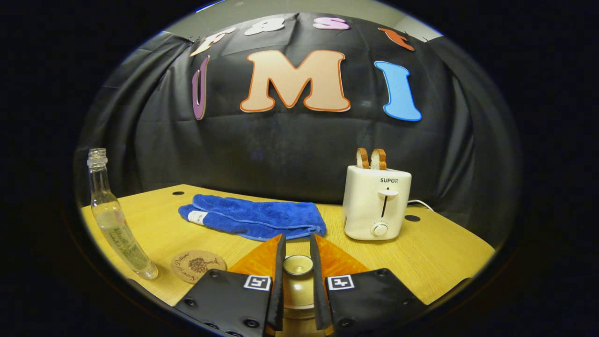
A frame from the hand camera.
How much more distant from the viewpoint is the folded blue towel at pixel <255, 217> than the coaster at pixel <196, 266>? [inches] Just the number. 7.3
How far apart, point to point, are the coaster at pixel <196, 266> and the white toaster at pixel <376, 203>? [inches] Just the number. 13.6
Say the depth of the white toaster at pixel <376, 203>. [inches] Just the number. 10.2
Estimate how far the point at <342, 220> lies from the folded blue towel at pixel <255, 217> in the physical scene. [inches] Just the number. 9.5
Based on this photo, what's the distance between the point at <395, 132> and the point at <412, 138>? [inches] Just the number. 3.1
